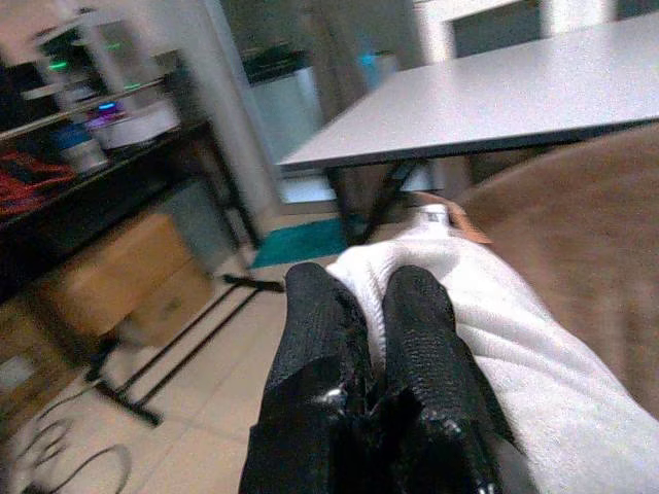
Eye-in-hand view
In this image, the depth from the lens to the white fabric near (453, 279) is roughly 11 cm.
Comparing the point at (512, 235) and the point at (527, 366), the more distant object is the point at (512, 235).
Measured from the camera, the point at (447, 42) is 106 cm away.
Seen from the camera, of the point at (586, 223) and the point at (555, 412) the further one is the point at (586, 223).
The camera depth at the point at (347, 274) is 9 cm.
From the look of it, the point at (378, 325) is 8 cm from the camera.
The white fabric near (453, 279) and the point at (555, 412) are 5 cm apart.
